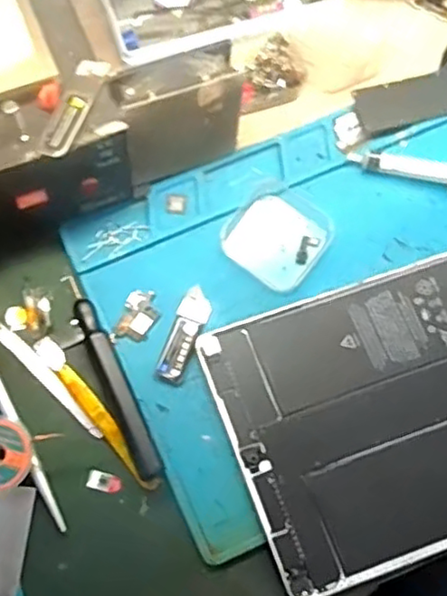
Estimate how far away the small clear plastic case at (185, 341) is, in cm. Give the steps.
Edges: (202, 290), (162, 381)
Actual span ≈ 6.5 cm
Apparent span = √((202 - 162)² + (381 - 290)²) = 99 px
Focal length ≈ 650 px
Distance = focal length · actual span / apparent span = 650 · 6.5 / 99 = 42.7 cm
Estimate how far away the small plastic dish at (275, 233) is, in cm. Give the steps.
Edges: (238, 210), (314, 267)
Actual span ≈ 6.5 cm
Apparent span = √((314 - 238)² + (267 - 210)²) = 95 px
Distance = focal length · actual span / apparent span = 650 · 6.5 / 95 = 44.5 cm
